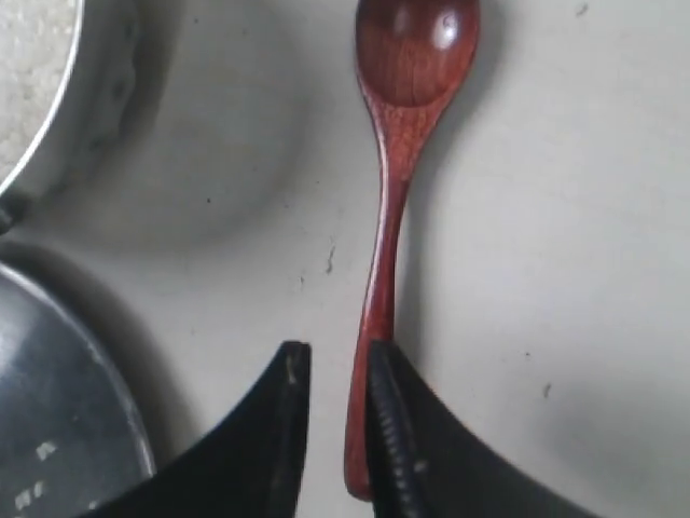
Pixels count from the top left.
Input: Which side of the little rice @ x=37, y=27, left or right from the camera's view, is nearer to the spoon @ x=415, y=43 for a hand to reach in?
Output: right
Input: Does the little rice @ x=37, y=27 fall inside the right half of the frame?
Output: no
